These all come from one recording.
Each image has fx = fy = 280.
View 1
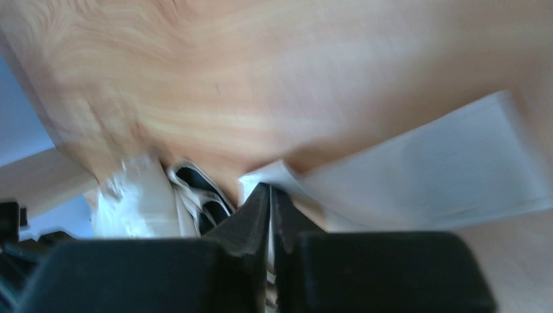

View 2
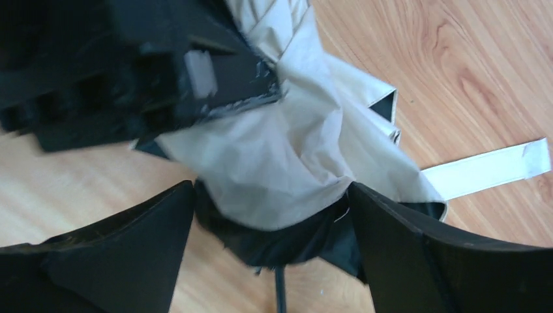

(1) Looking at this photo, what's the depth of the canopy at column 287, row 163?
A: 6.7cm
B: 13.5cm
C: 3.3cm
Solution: B
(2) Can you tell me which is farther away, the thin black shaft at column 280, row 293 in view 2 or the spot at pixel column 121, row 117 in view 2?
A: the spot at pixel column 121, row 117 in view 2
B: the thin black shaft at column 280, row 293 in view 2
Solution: B
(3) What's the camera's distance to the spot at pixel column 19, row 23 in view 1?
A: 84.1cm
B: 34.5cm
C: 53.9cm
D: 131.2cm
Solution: B
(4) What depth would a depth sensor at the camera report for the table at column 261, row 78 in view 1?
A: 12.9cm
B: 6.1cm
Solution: A
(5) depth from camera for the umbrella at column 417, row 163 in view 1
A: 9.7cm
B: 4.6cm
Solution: A
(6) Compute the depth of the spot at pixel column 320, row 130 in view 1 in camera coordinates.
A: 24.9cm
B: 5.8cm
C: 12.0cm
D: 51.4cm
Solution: C
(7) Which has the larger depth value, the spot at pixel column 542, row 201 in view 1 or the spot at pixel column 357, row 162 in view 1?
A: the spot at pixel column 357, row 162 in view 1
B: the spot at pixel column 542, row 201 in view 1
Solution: A
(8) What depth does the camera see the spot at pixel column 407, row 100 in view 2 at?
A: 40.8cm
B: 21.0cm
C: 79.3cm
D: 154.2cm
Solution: B
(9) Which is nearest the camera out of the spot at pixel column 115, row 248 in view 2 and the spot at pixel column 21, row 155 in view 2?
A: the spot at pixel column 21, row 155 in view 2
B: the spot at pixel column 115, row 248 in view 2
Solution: B
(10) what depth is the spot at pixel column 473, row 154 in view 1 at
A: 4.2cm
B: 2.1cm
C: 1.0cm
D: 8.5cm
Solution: D
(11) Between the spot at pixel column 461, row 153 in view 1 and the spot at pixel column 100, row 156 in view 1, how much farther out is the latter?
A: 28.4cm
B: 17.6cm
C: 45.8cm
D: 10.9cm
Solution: A
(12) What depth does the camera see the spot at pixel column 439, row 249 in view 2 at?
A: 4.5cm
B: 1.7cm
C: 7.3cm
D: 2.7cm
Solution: C
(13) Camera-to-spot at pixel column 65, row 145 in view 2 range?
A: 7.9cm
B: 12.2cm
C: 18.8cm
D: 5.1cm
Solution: A
